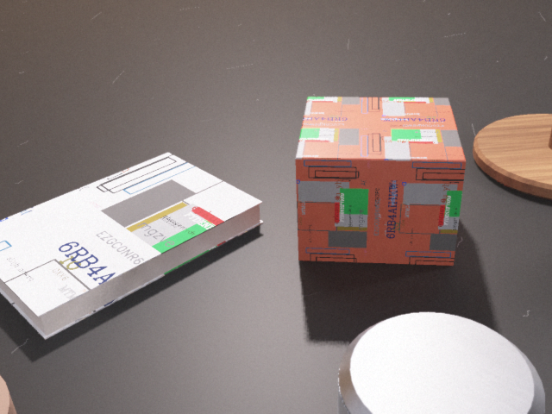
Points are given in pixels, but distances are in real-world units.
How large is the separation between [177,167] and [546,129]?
1.123 feet

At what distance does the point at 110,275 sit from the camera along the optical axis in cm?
43.7

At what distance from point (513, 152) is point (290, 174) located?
7.76 inches

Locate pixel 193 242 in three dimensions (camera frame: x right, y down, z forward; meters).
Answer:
(-0.060, 0.026, 0.477)

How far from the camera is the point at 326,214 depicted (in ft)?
1.478

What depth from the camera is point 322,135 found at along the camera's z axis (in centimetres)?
45.8

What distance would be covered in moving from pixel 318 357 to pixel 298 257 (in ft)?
0.321

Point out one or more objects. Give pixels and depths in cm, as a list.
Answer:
- book (108, 240): 47.3 cm
- box (379, 180): 43.2 cm

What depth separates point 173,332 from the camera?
0.415 metres

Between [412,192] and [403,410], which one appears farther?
[412,192]

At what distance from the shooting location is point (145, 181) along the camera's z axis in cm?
54.6

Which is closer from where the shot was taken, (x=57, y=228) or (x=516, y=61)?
(x=57, y=228)

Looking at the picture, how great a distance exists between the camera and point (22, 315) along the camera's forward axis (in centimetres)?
43.5

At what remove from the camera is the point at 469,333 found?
8.97 inches

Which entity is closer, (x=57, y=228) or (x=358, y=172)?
(x=358, y=172)

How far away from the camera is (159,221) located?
0.492m

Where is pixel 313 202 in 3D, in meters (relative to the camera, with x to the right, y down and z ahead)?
(0.026, -0.003, 0.447)

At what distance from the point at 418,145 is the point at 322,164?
0.067 m
